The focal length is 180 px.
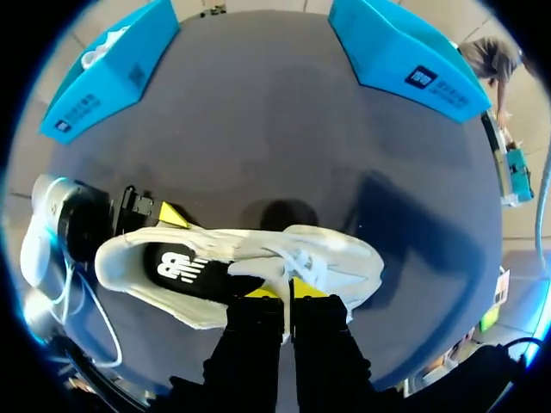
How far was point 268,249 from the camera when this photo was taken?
12.8 centimetres

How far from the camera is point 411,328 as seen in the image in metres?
0.227

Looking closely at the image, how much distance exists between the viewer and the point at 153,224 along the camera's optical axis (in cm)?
19.9

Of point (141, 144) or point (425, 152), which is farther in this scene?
point (425, 152)

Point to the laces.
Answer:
(301,262)

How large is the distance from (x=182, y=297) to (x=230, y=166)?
0.164m

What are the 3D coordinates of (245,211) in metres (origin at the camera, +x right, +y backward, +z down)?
(-0.051, -0.214, -0.001)

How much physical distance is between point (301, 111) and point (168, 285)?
281 millimetres

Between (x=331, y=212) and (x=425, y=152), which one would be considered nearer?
(x=331, y=212)

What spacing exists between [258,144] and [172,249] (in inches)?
6.45

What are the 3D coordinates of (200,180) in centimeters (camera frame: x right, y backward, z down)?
(-11.2, -21.0, -4.0)

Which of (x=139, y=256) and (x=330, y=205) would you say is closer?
(x=139, y=256)

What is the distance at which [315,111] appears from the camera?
23.3cm

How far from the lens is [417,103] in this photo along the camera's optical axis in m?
0.263

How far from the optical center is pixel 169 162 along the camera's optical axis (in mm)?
206

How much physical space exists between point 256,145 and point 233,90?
108mm

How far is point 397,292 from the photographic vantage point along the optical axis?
0.228m

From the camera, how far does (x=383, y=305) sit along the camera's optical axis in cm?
22.4
